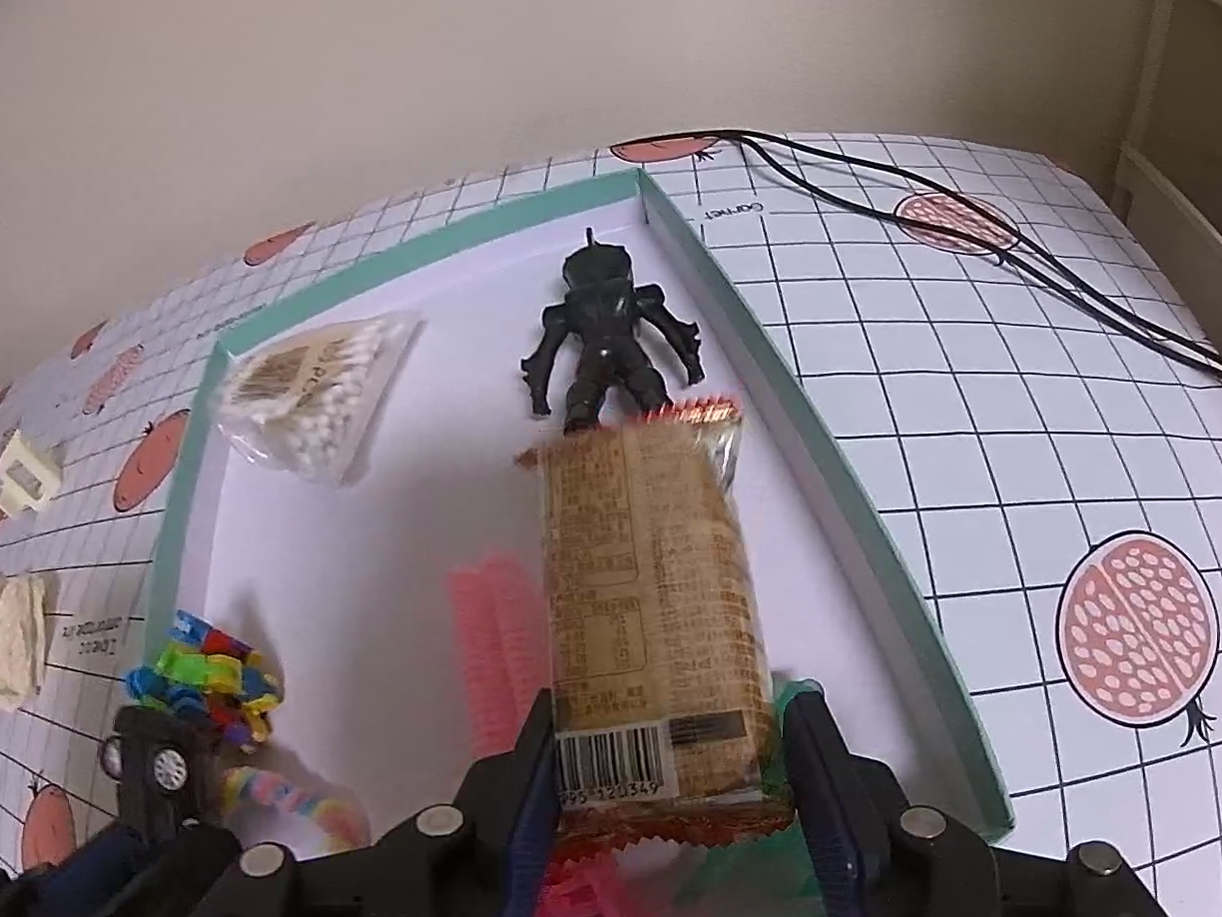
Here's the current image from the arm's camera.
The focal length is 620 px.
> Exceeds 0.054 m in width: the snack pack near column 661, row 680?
Nope.
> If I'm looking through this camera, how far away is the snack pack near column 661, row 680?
About 103 mm.
